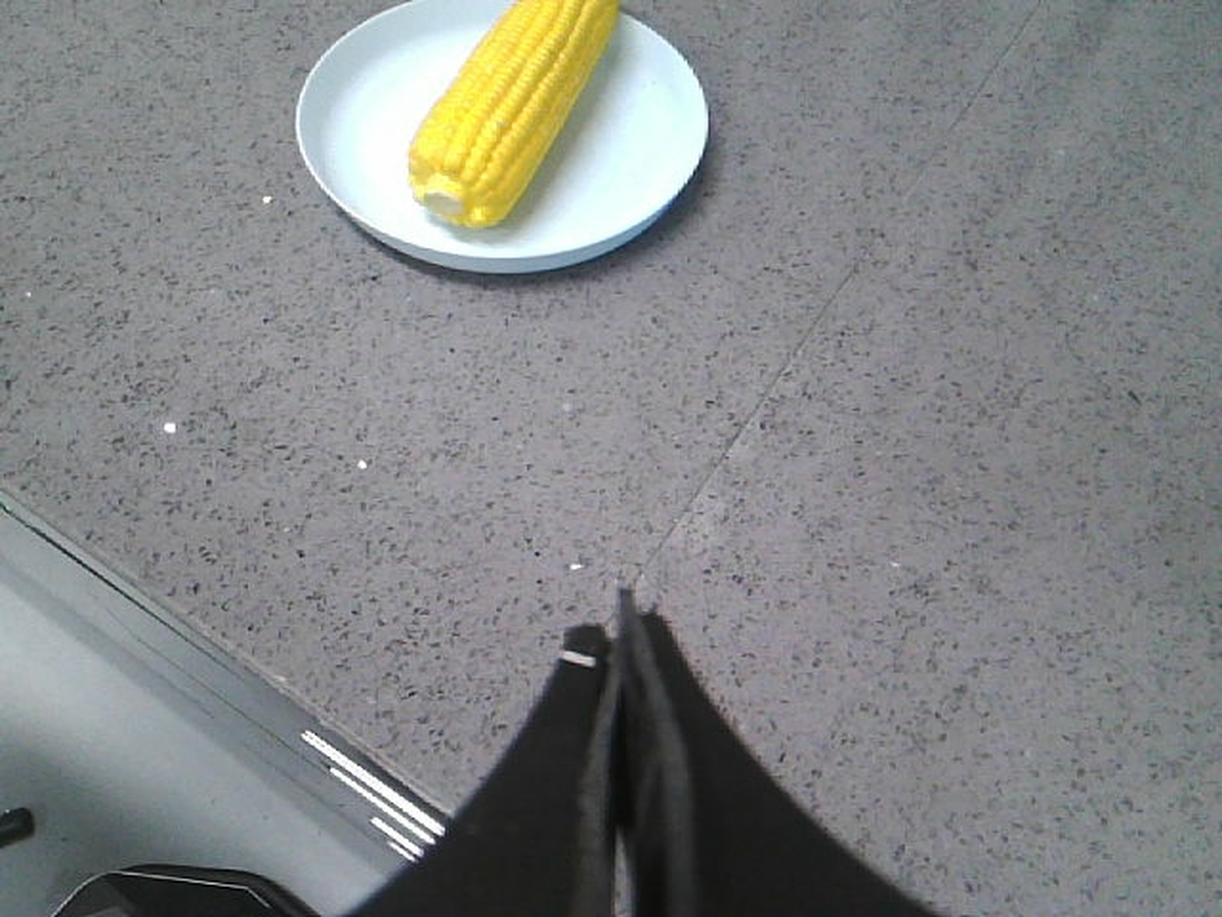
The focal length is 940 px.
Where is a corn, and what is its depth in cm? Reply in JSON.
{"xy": [482, 144], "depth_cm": 37.7}
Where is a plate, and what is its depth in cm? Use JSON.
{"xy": [625, 153], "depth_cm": 44.3}
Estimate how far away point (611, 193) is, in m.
0.427
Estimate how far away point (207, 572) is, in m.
0.322
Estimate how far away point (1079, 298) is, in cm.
41.1
